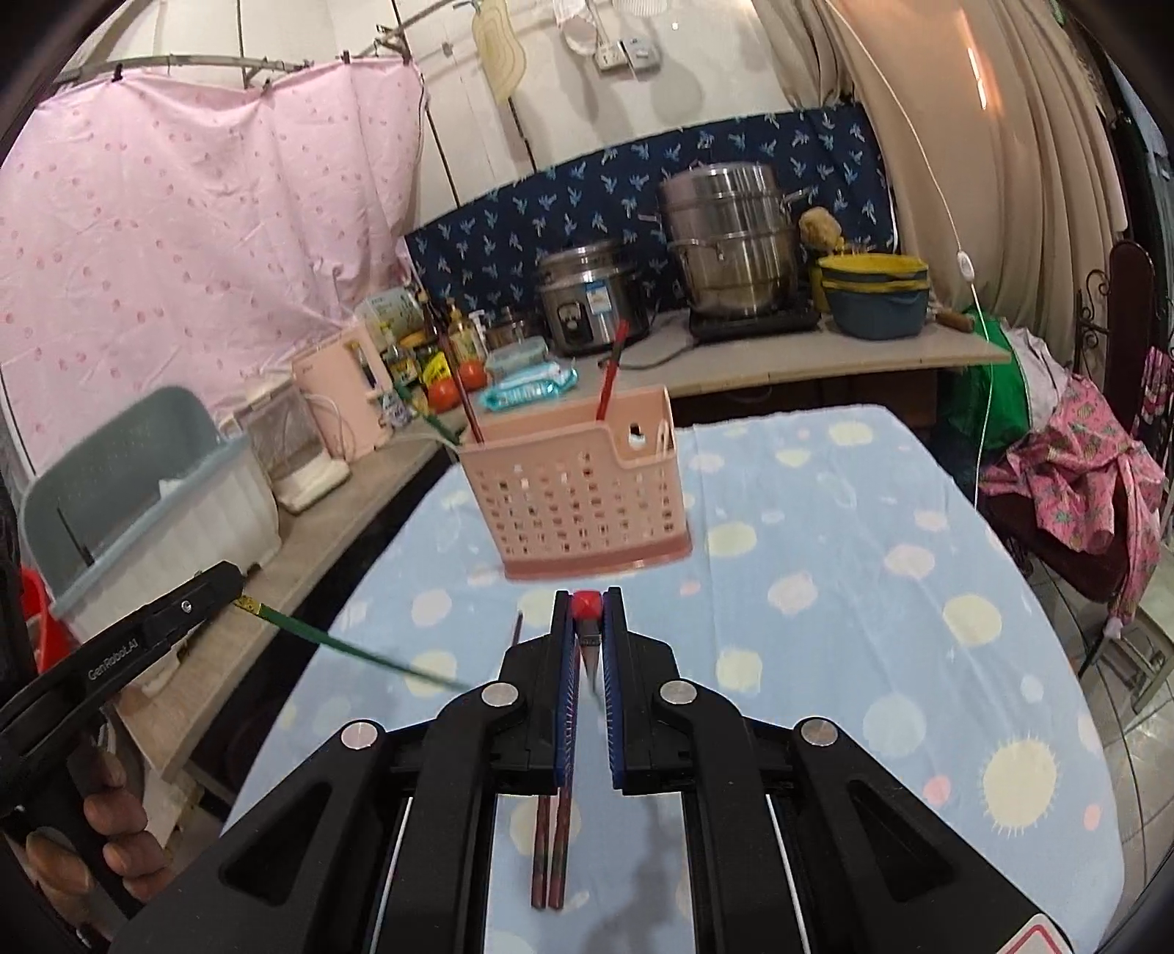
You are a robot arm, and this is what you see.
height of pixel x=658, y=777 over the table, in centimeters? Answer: 20.4 cm
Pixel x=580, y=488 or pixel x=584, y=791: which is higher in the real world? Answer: pixel x=580, y=488
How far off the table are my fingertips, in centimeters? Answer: 17.9 cm
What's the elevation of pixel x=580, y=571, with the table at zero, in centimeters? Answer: 0.0 cm
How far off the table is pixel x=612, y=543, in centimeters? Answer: 2.7 cm
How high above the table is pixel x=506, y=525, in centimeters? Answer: 6.2 cm
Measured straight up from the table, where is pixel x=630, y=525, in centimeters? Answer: 4.2 cm
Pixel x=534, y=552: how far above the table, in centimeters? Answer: 2.9 cm
